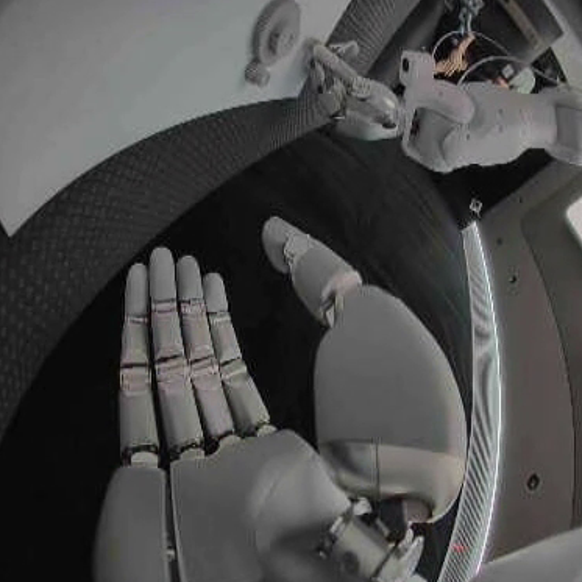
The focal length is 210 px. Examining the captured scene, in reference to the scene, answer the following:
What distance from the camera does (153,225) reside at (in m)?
0.212

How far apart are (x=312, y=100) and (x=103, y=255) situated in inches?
16.80

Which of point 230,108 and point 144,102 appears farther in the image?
point 230,108

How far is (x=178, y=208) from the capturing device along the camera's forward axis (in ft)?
0.790

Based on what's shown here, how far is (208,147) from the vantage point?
8.40 inches

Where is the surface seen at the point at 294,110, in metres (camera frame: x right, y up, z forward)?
(0.009, 0.268, 0.339)

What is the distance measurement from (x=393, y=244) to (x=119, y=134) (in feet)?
4.706

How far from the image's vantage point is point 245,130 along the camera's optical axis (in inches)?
10.18

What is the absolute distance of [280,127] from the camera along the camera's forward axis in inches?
13.63

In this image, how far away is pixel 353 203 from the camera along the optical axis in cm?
119.3

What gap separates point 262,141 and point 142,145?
241 mm

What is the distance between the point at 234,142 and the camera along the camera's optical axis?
259 mm

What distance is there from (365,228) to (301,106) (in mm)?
916

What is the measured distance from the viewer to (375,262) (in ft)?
3.667

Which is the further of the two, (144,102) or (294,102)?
(294,102)

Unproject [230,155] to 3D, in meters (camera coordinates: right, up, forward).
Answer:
(-0.084, 0.157, 0.272)

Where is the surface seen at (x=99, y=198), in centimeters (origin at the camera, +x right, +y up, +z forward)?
(-14.8, 6.2, 11.7)

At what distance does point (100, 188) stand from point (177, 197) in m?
0.113

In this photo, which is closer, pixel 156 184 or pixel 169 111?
pixel 169 111

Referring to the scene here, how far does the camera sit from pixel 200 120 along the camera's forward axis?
171 millimetres

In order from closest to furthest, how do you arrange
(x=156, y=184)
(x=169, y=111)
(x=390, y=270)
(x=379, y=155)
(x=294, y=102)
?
(x=169, y=111)
(x=156, y=184)
(x=294, y=102)
(x=390, y=270)
(x=379, y=155)

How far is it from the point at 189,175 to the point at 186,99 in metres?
0.091

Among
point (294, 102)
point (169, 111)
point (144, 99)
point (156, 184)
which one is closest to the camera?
point (144, 99)
